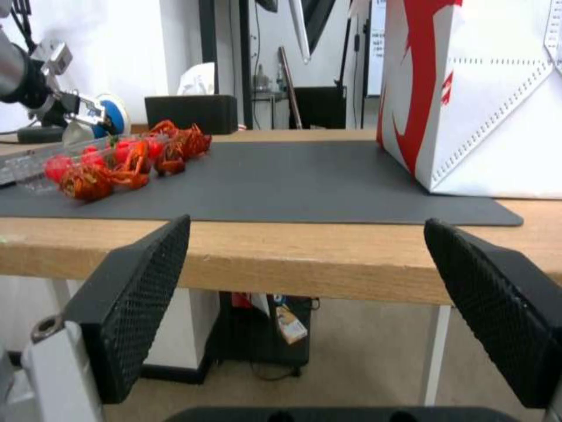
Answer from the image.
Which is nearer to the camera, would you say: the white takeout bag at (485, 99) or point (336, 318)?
The white takeout bag at (485, 99), it seems.
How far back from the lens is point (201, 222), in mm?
Looks like 248 mm.
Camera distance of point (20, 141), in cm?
Close to 72.1 cm.
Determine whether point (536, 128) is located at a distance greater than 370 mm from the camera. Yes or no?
No.
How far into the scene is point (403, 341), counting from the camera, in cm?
130.7 cm.
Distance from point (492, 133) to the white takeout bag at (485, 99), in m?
About 0.025 m, straight-line.
